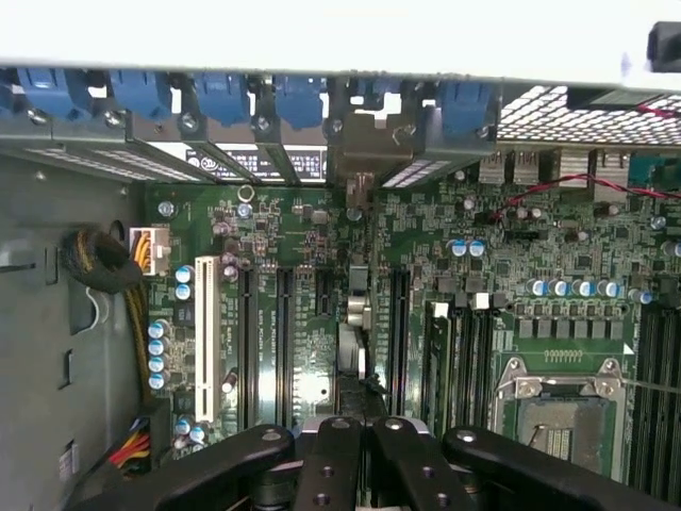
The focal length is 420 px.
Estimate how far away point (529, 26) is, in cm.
7.6
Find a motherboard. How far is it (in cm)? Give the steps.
Location: (502, 311)
Edges: (150, 303), (639, 330)
Size in the image = √((639 - 150)² + (330 - 303)²) = 490 px
True size ≈ 27.6 cm
Distance from the camera = focal length · true size / size in the image = 420 · 27.6 / 490 = 23.7 cm
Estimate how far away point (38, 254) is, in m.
0.15
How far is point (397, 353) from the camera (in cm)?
23.2
